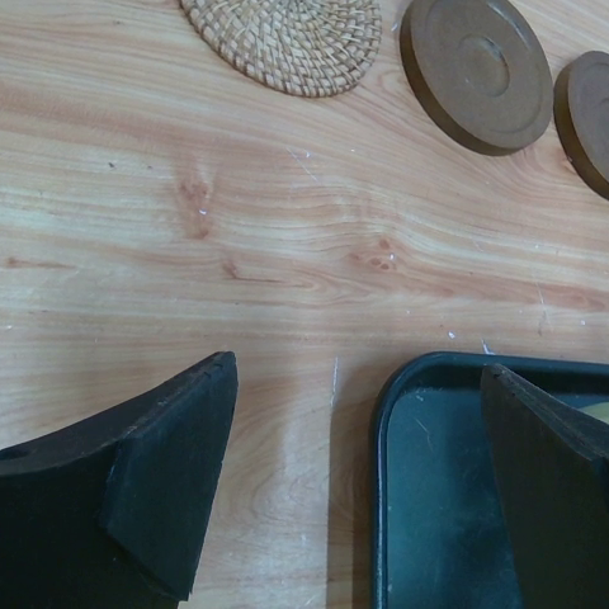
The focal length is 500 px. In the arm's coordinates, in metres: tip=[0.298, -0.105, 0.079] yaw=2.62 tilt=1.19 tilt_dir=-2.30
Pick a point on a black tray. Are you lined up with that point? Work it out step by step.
Black tray: at (440, 548)
Spot straight below the gripper: (282, 389)
Gap right in the picture ~ 0.083 m
Gap up in the picture ~ -0.068 m
Picture right, in the arm's axes = (cos(yaw), sin(yaw)) = (cos(2.62), sin(2.62)) = (-0.867, 0.498)
Picture up, in the arm's axes = (-sin(yaw), cos(yaw)) = (-0.498, -0.867)
Move = gap right * picture right + gap up * picture up = 0.083 * (-0.867, 0.498) + (-0.068) * (-0.498, -0.867) = (-0.038, 0.100) m
Target = tip + move = (0.298, -0.105) + (-0.038, 0.100) = (0.260, -0.005) m
Distance to move = sqrt((-0.038)**2 + 0.100**2) = 0.107 m
Lined up (within 0.02 m)? 0.107 >= 0.02, so no
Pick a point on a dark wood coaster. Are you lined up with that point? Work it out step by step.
Dark wood coaster: at (473, 60)
Spot straight below the gripper: (282, 389)
Gap right in the picture ~ 0.099 m
Gap up in the picture ~ 0.197 m
Picture right, in the arm's axes = (cos(yaw), sin(yaw)) = (cos(2.62), sin(2.62)) = (-0.867, 0.498)
Picture up, in the arm's axes = (-sin(yaw), cos(yaw)) = (-0.498, -0.867)
Move = gap right * picture right + gap up * picture up = 0.099 * (-0.867, 0.498) + 0.197 * (-0.498, -0.867) = (-0.184, -0.121) m
Target = tip + move = (0.298, -0.105) + (-0.184, -0.121) = (0.114, -0.226) m
Distance to move = sqrt((-0.184)**2 + (-0.121)**2) = 0.220 m
Lined up (within 0.02 m)? 0.220 >= 0.02, so no
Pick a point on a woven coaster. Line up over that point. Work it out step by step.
Woven coaster: at (305, 47)
Spot straight below the gripper: (282, 389)
Gap right in the picture ~ -0.004 m
Gap up in the picture ~ 0.162 m
Picture right, in the arm's axes = (cos(yaw), sin(yaw)) = (cos(2.62), sin(2.62)) = (-0.867, 0.498)
Picture up, in the arm's axes = (-sin(yaw), cos(yaw)) = (-0.498, -0.867)
Move = gap right * picture right + gap up * picture up = -0.004 * (-0.867, 0.498) + 0.162 * (-0.498, -0.867) = (-0.077, -0.142) m
Target = tip + move = (0.298, -0.105) + (-0.077, -0.142) = (0.221, -0.247) m
Distance to move = sqrt((-0.077)**2 + (-0.142)**2) = 0.162 m
Lined up already (within 0.02 m)? 0.162 >= 0.02, so no
